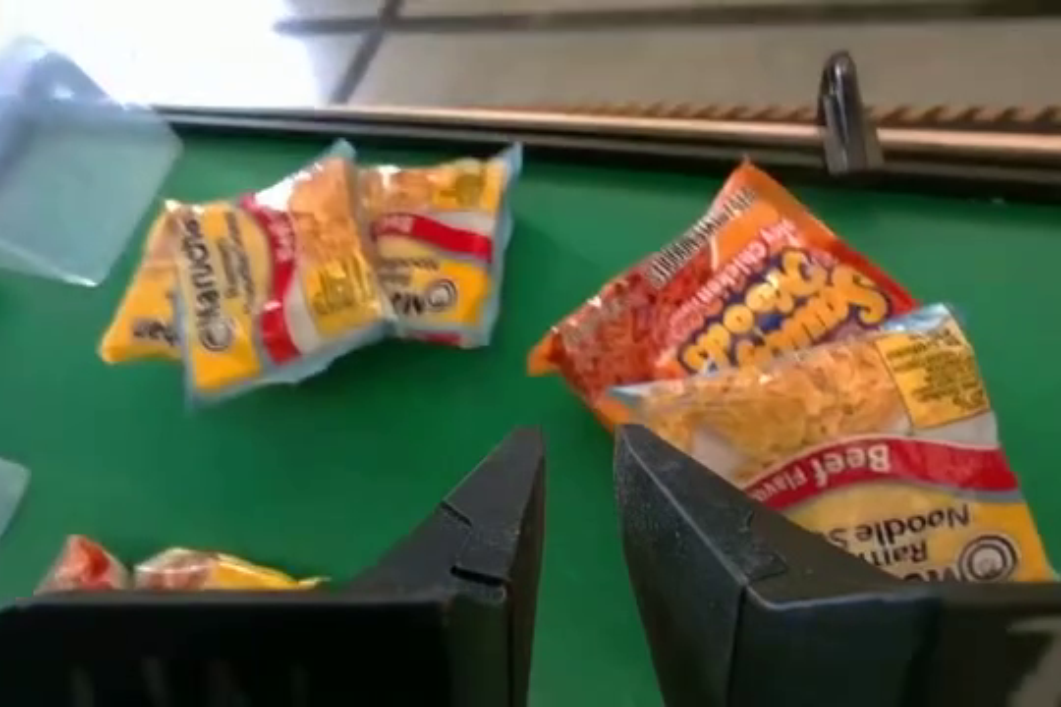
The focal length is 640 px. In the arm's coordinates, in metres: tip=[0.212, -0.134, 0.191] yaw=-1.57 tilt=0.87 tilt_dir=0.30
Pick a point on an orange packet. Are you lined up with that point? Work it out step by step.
Orange packet: at (731, 295)
Going straight down, the gripper lands at: (704, 585)
Gap right in the image ≈ 0.029 m
Gap up in the image ≈ 0.117 m
Image right, in the arm's axes = (cos(yaw), sin(yaw)) = (cos(-1.57), sin(-1.57)) = (0.001, -1.000)
Image up, in the arm's axes = (-sin(yaw), cos(yaw)) = (1.000, 0.001)
Move = gap right × image right + gap up × image up = 0.029 × (0.001, -1.000) + 0.117 × (1.000, 0.001) = (0.117, -0.029) m
Target = tip + move = (0.212, -0.134) + (0.117, -0.029) = (0.329, -0.163) m
Length of the move = √(0.117² + (-0.029)²) = 0.121 m
Lined up (within 0.02 m)? 0.121 ≥ 0.02, so no
